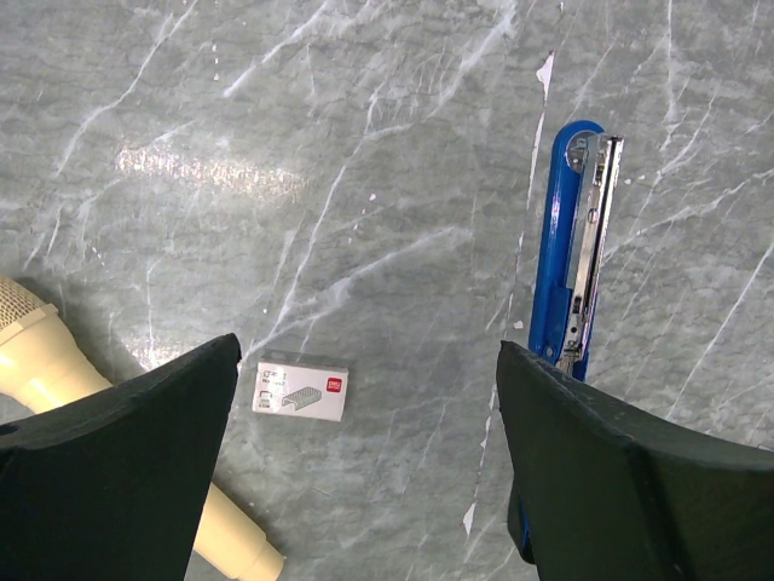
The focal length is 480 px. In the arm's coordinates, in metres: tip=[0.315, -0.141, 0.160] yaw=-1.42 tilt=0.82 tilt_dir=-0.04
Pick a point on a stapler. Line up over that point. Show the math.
Stapler: at (566, 241)
Spot straight below the gripper: (330, 302)
Gap right in the picture ≈ 0.148 m
Gap up in the picture ≈ 0.038 m
Picture right, in the arm's axes = (cos(yaw), sin(yaw)) = (cos(-1.42), sin(-1.42)) = (0.150, -0.989)
Picture up, in the arm's axes = (-sin(yaw), cos(yaw)) = (0.989, 0.150)
Move = gap right * picture right + gap up * picture up = 0.148 * (0.150, -0.989) + 0.038 * (0.989, 0.150) = (0.060, -0.141) m
Target = tip + move = (0.315, -0.141) + (0.060, -0.141) = (0.375, -0.282) m
Distance to move = sqrt(0.060^2 + (-0.141)^2) = 0.153 m
Lined up before moving (within 0.02 m)? 0.153 >= 0.02, so no
